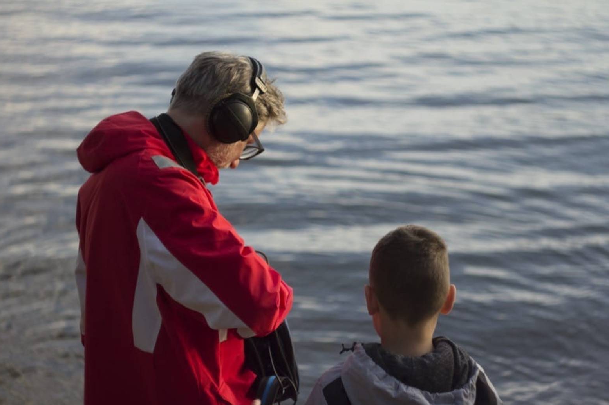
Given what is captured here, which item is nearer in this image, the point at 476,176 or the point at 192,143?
the point at 192,143

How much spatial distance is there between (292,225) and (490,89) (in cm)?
505

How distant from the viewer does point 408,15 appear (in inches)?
666

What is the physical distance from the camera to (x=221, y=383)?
2810mm

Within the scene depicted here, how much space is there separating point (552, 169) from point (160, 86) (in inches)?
198

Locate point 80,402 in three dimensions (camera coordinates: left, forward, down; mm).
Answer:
(1142, 4739, 1019)

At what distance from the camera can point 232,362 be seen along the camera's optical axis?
292 cm

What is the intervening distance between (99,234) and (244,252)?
46 centimetres

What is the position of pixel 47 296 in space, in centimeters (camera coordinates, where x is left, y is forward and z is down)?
(162, 588, 59)

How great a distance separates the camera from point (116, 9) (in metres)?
17.9

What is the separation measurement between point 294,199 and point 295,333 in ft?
7.40

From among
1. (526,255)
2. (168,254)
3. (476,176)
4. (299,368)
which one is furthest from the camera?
(476,176)

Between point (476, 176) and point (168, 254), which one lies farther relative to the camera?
point (476, 176)

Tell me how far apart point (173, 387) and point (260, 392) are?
0.33 meters

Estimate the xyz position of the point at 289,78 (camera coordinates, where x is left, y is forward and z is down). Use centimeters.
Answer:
(19, 1182, -157)

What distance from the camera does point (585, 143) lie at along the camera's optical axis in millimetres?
9232

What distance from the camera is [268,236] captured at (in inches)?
270

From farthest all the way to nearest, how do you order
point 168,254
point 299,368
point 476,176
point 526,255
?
1. point 476,176
2. point 526,255
3. point 299,368
4. point 168,254

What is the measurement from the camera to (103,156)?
9.02 feet

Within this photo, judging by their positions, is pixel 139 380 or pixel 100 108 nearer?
pixel 139 380

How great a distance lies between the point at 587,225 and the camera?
23.5 feet

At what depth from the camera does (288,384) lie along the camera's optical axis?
3.05 metres

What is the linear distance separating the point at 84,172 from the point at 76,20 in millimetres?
9118
